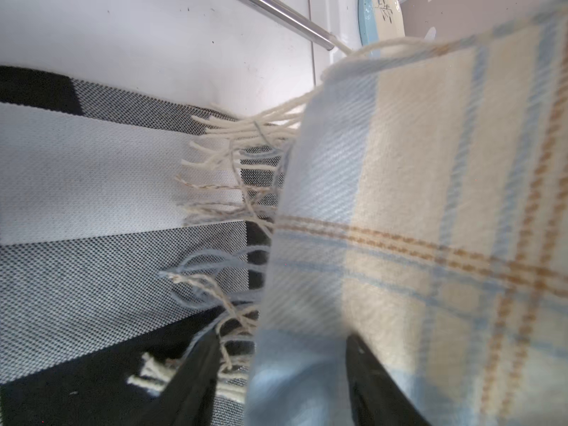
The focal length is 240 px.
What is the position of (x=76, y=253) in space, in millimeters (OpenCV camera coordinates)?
(-133, 24, 155)

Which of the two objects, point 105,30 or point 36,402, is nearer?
point 36,402

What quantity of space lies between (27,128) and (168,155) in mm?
79

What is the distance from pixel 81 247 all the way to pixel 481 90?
0.717ft

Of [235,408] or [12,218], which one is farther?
[235,408]

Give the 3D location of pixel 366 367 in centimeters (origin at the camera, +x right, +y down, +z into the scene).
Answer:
(2.6, 4.5, 7.6)

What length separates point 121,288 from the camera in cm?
17.1

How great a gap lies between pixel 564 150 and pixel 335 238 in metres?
0.07

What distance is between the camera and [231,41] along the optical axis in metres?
0.24

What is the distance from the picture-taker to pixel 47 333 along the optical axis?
14.6 cm

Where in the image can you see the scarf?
(427, 221)

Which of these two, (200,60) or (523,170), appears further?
(200,60)

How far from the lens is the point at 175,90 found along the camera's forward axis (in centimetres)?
20.3

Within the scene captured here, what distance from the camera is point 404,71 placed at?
0.09 meters

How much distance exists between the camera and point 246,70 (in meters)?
0.25

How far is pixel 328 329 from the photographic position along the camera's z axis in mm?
99

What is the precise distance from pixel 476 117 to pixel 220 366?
0.25 metres

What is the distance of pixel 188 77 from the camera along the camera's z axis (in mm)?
210
